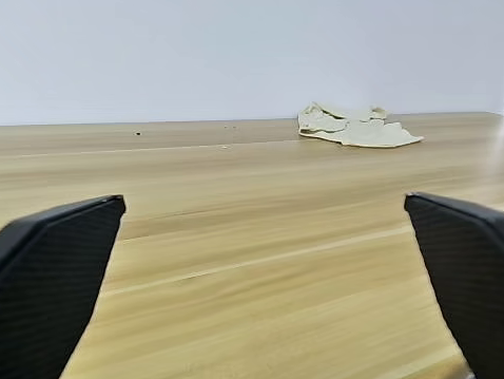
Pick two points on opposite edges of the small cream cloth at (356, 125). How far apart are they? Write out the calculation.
Physical span ≈ 21.5 cm
Opposite edges: (298, 121), (406, 130)
Span in the image = √((406 - 298)² + (130 - 121)²) = 108 px
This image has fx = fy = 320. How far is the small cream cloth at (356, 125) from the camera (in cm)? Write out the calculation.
Distance from the camera = focal length × physical span / span in the image = 320 × 21.5 / 108 = 63.7 cm
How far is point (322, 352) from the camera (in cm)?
17.7
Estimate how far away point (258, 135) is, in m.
0.575
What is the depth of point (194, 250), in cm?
25.7
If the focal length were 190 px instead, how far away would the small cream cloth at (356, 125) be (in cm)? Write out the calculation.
Distance from the camera = focal length × physical span / span in the image = 190 × 21.5 / 108 = 37.8 cm
